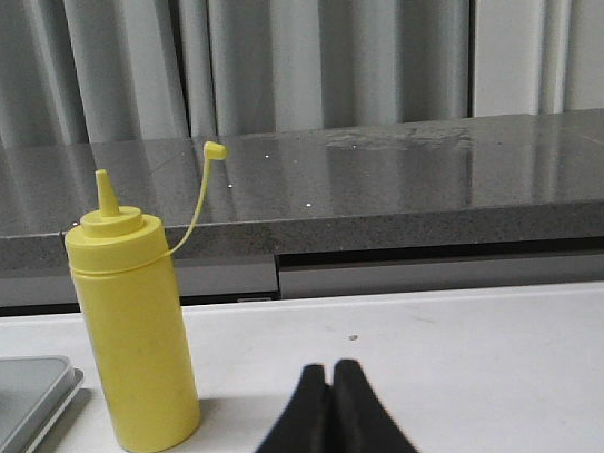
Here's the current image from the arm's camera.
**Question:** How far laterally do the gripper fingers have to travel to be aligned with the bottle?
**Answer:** Left: 5.3 inches

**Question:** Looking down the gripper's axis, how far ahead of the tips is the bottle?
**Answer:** 8.7 inches

